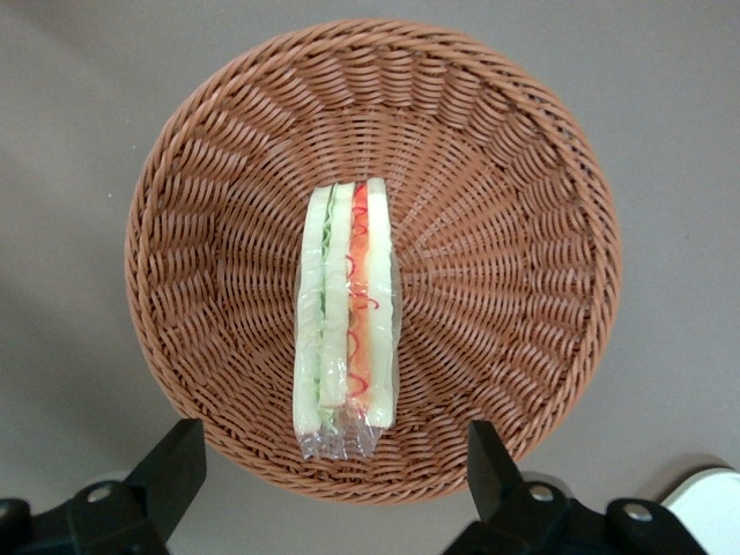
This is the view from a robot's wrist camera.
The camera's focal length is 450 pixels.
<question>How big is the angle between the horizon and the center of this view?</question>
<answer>about 79°</answer>
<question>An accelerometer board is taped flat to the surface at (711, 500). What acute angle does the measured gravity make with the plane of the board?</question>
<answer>about 90°</answer>
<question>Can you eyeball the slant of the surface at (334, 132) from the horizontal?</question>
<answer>about 3°</answer>
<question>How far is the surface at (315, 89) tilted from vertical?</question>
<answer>about 29°</answer>
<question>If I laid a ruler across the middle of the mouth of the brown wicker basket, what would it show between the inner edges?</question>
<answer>about 0.272 m</answer>
